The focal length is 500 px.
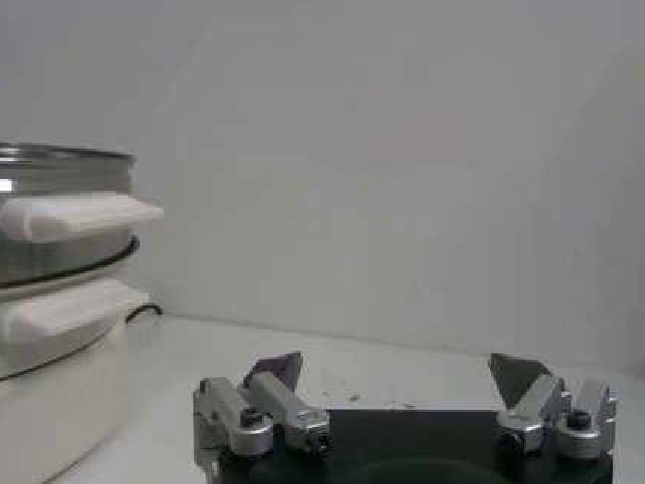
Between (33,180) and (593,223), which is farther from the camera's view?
(593,223)

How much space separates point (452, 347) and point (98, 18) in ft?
2.001

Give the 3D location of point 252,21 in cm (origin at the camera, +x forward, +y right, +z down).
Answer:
(61.1, -8.2, -26.2)

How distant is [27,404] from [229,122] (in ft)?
1.340

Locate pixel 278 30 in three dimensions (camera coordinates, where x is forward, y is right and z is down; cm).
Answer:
(60.5, -5.1, -25.0)

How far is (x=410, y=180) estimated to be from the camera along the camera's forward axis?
1.950 ft

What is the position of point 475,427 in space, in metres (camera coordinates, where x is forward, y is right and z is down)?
(0.155, 0.049, 0.060)

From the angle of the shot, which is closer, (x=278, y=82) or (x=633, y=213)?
(x=633, y=213)

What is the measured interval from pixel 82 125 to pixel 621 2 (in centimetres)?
67.1

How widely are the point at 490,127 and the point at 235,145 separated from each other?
0.313 meters

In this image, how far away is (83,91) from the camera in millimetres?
686

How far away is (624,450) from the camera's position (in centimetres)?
41.1

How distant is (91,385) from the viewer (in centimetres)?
37.1

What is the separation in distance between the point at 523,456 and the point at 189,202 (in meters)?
0.593

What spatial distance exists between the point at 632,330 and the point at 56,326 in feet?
1.922

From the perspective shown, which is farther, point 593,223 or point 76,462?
point 593,223

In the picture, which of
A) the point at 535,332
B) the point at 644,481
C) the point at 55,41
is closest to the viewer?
the point at 644,481

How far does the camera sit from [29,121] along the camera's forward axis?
2.346ft

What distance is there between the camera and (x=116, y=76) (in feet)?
2.199

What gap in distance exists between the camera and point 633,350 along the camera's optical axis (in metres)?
0.564

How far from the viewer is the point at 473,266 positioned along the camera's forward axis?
23.40 inches

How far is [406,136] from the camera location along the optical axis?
0.587m

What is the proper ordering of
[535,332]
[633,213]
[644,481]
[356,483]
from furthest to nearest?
[535,332]
[633,213]
[644,481]
[356,483]
